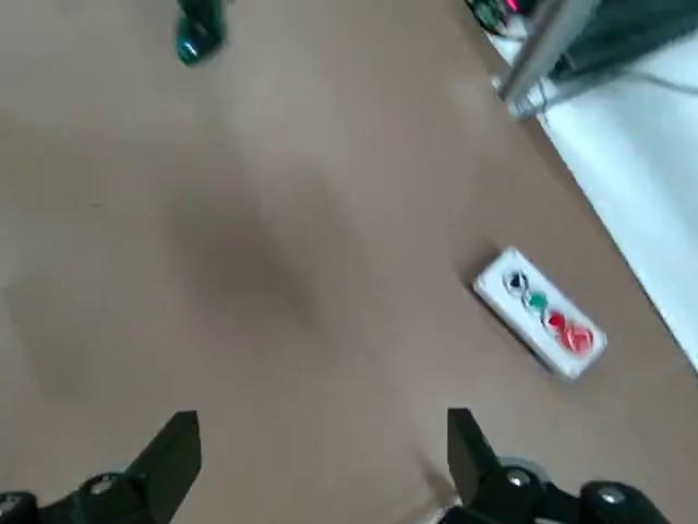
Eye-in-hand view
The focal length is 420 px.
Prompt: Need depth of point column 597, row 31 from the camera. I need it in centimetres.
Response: 61.2cm

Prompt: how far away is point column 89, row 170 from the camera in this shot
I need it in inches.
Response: 26.0in

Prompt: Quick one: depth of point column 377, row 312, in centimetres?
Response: 61.3cm

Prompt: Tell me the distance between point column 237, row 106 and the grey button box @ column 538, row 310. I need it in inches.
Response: 21.2in

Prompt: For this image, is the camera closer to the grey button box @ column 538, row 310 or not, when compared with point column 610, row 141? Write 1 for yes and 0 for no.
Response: 1

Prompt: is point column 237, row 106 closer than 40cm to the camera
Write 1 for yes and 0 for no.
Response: 0

